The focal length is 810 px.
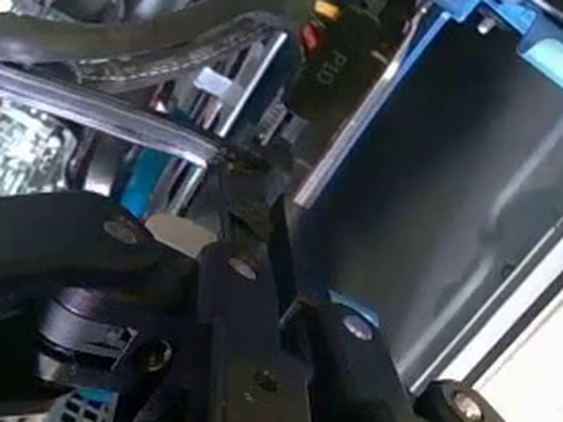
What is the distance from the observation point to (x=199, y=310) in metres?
0.105

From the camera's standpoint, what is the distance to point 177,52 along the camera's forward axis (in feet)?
0.520

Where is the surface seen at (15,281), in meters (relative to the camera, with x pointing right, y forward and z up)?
(-0.031, 0.091, -0.008)

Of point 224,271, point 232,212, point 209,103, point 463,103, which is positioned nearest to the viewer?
point 224,271

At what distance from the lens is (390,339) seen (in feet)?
0.704

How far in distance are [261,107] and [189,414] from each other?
9.9cm

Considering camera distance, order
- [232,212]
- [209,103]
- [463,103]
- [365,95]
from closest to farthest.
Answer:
1. [232,212]
2. [365,95]
3. [209,103]
4. [463,103]

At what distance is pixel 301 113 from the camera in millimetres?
160

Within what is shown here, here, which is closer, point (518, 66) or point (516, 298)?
point (516, 298)

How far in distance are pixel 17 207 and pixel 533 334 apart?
1.026ft

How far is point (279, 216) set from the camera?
13.8 centimetres

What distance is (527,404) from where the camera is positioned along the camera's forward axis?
38.9 centimetres

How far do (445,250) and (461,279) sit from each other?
15mm

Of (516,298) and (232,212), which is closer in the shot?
(232,212)

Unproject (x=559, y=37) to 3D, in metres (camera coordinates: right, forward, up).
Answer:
(0.052, 0.158, 0.032)

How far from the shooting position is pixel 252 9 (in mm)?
155

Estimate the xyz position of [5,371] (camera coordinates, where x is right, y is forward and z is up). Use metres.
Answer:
(-0.036, 0.102, -0.021)

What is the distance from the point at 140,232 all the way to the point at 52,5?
7.91 inches

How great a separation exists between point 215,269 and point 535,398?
1.032 ft

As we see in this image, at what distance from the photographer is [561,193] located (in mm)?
183

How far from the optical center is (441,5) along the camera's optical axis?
156mm

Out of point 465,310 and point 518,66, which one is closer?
point 465,310

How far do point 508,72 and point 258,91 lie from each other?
92 mm
